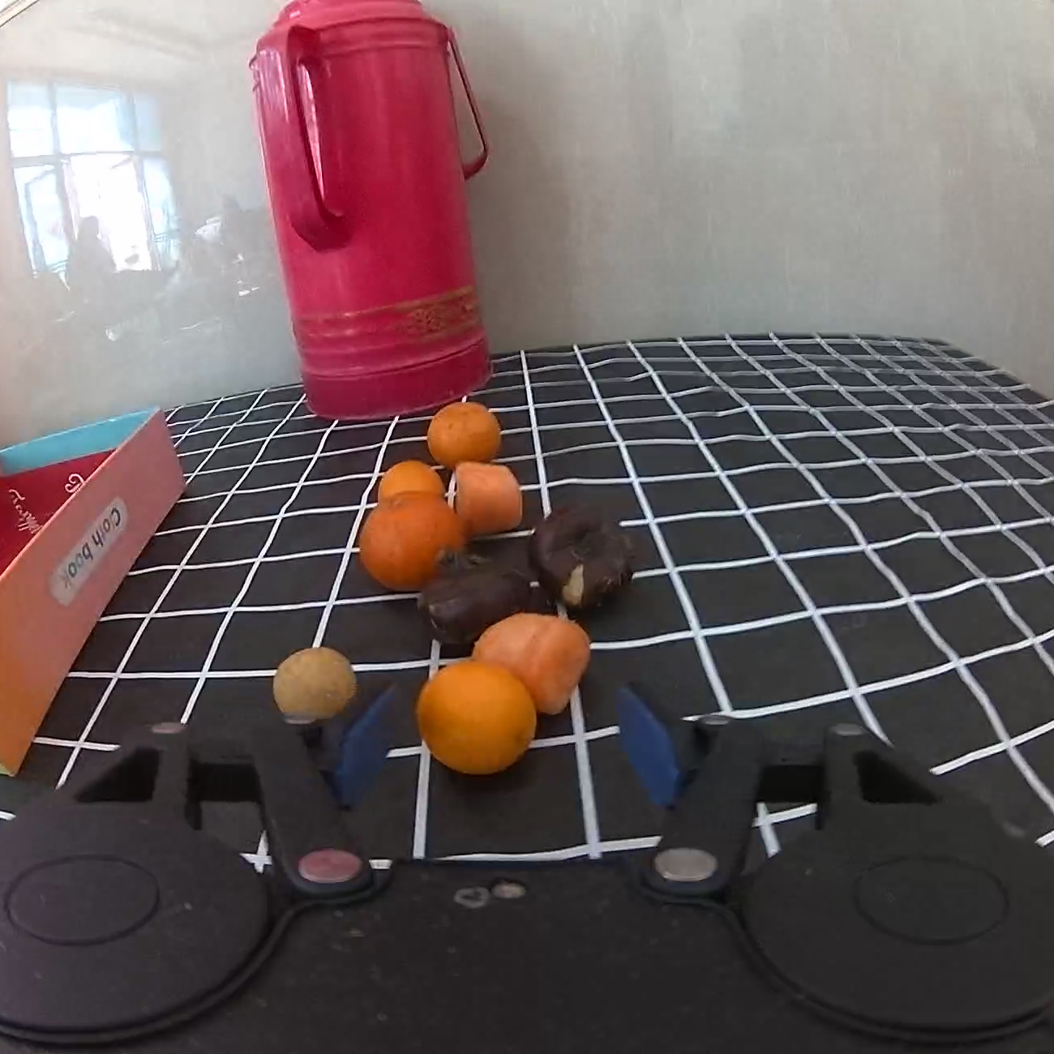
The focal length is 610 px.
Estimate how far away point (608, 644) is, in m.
0.20
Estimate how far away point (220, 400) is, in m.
0.50
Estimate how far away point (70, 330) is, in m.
0.48
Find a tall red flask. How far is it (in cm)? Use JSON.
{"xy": [369, 173], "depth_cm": 32.1}
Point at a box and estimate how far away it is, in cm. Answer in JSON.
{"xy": [27, 517], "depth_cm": 34.3}
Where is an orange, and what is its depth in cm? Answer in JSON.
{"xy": [477, 715], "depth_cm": 15.4}
